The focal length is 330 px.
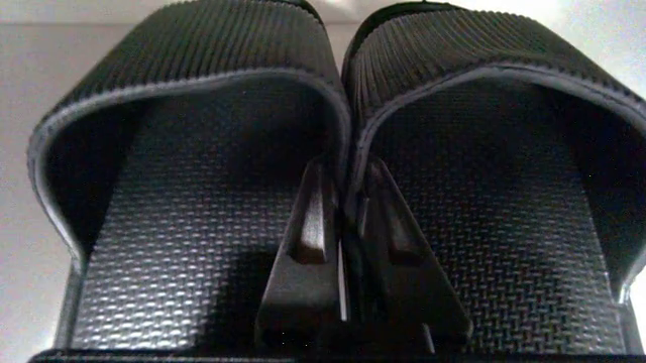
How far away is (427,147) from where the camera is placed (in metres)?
0.216

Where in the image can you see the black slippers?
(202, 232)

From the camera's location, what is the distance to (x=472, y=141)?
0.220 m
